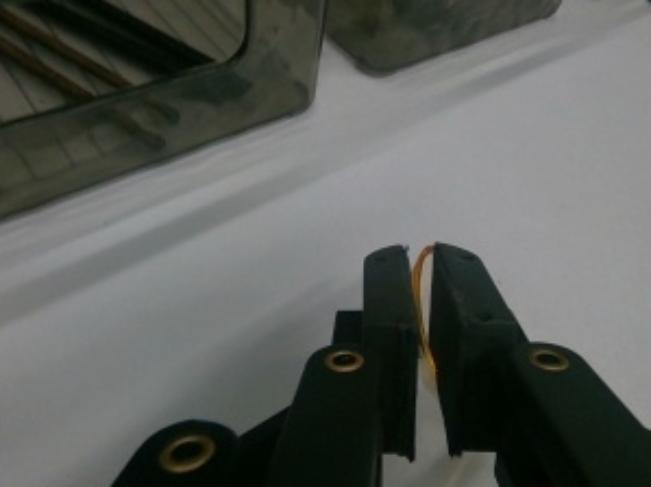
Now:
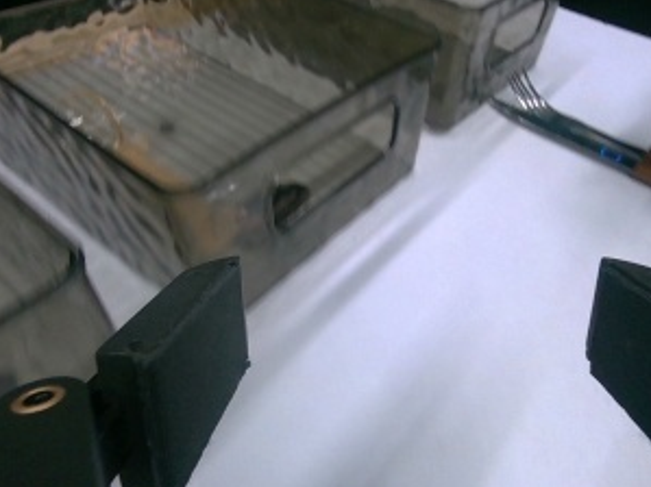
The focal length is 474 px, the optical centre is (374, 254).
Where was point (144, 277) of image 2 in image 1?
[308, 23]
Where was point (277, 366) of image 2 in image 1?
[423, 117]
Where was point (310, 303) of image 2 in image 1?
[454, 83]
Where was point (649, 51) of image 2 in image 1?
out of view
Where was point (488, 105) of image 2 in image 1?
out of view
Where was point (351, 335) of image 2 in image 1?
[489, 116]
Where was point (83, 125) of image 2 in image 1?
out of view
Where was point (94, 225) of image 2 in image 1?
out of view
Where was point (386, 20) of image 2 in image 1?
out of view
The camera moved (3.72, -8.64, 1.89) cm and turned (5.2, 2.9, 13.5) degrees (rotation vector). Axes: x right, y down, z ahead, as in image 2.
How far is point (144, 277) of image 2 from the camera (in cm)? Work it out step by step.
Same point in image 1: (308, 23)
Lens distortion: small
Corrected for the turn = (308, 23) rotated by (-5.2, -2.9, -13.5) degrees = (240, 95)
Disparity in y = 95 - 277 = -182 px
Pixels from centre = 95 - 254 = -159 px
Depth = (focal length * move down - pixels from centre * move ahead) / disparity = (474 * (-8.64) - (-159) * 1.89) / (-182) = (-4095.36 - (-300.51)) / (-182) = -3794.85 / (-182) = 20.9 cm
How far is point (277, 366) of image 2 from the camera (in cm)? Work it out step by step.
Same point in image 1: (423, 117)
Lens distortion: small
Corrected for the turn = (423, 117) rotated by (-5.2, -2.9, -13.5) degrees = (371, 158)
Disparity in y = 158 - 366 = -208 px
Pixels from centre = 158 - 254 = -96 px
Depth = (focal length * move down - pixels from centre * move ahead) / disparity = (474 * (-8.64) - (-96) * 1.89) / (-208) = (-4095.36 - (-181.44)) / (-208) = -3913.92 / (-208) = 18.8 cm
